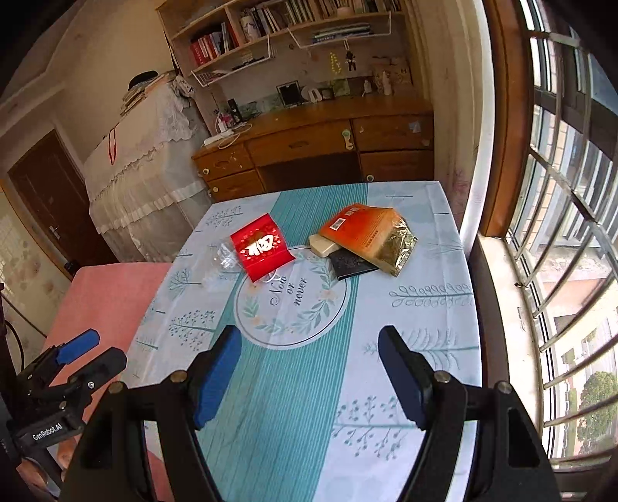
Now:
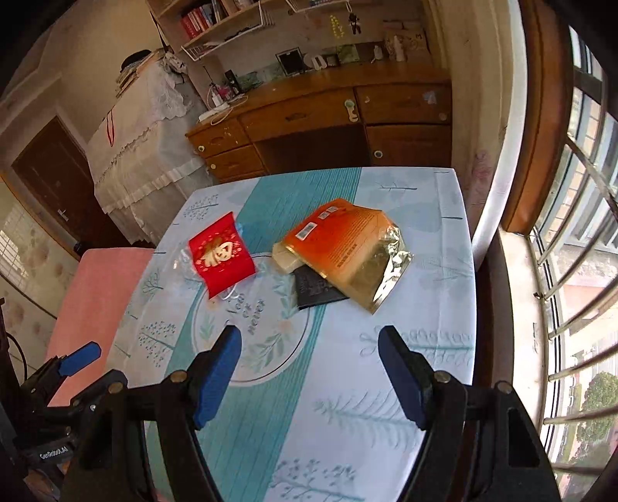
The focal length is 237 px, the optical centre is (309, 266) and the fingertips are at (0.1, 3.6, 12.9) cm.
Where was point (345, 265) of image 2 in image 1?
[371, 245]
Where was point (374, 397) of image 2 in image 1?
[409, 334]
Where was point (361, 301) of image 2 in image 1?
[386, 268]
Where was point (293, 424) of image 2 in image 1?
[347, 369]
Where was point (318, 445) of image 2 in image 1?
[372, 381]
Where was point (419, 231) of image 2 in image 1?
[418, 223]
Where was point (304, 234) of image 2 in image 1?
[336, 226]
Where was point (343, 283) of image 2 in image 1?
[371, 258]
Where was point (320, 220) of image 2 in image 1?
[347, 216]
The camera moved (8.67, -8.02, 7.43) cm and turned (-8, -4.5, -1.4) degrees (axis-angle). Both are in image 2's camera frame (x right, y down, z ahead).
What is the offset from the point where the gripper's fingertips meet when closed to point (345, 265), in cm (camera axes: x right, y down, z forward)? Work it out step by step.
Same point in image 1: (371, 245)
Lens distortion: small
Without the rotation = (371, 245) rotated by (8, 4.5, 1.4) degrees = (394, 212)
Shift in y = 212 - 265 = -53 px
Pixels from centre = 212 - 266 = -54 px
Depth = (focal length * move down - pixels from centre * move ahead) / shift = (237 * (-8.02) - (-54) * 7.43) / (-53) = (-1900.74 - (-401.22)) / (-53) = -1499.52 / (-53) = 28.3 cm
Right of the camera = (x - centre x) * depth / focal length = (345 - 309) * 28.3 / 237 = 4.3 cm
Down from the camera = (y - centre y) * depth / focal length = (265 - 266) * 28.3 / 237 = -0.1 cm
From the fingertips = (right, down, depth) - fingertips = (4.3, -0.1, 28.3) - (0.1, 3.6, 12.9) = (4.2, -3.7, 15.4) cm
Is that point where the fingertips would close? no
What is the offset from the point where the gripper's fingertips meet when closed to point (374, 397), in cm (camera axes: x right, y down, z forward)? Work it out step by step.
Same point in image 1: (409, 334)
Lens distortion: too large to triangulate
Depth ~ 21.0 cm
Right of the camera ~ 6.7 cm
Down from the camera ~ 13.5 cm
From the fingertips = (right, down, depth) - fingertips = (6.7, 13.5, 21.0) - (0.1, 3.6, 12.9) = (6.6, 9.9, 8.1) cm
Is that point where the fingertips would close? no
